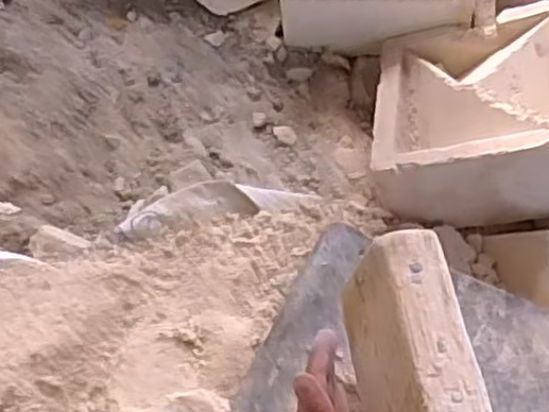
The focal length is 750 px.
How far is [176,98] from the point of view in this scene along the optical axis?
0.822m

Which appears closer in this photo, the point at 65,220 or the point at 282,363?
the point at 282,363

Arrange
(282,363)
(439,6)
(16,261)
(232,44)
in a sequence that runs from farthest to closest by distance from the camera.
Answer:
(232,44) > (439,6) > (16,261) > (282,363)

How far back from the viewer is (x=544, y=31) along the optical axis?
74.3cm

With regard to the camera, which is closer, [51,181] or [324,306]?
[324,306]

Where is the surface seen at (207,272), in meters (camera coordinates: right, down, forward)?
(-0.060, 0.060, 0.672)

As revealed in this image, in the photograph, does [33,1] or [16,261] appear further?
[33,1]

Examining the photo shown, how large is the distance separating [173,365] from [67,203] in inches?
9.33

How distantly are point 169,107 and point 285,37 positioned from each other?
5.88 inches

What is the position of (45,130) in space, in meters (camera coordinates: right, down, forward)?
(-0.246, -0.081, 0.806)

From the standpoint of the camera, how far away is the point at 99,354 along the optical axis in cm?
63.5

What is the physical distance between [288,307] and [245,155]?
0.663ft

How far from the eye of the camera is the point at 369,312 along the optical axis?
531 millimetres

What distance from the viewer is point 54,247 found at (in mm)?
708

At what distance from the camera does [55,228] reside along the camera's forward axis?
2.363ft

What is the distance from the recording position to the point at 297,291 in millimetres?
651

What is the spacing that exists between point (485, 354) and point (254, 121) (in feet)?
1.120

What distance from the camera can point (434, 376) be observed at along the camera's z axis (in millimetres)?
463

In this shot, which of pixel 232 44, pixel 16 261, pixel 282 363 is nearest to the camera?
pixel 282 363

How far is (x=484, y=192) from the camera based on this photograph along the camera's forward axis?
2.304 feet

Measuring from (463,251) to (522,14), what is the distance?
0.252 meters

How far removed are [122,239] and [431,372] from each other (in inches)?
13.76

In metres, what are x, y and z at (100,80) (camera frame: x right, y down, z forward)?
(-0.193, -0.139, 0.834)
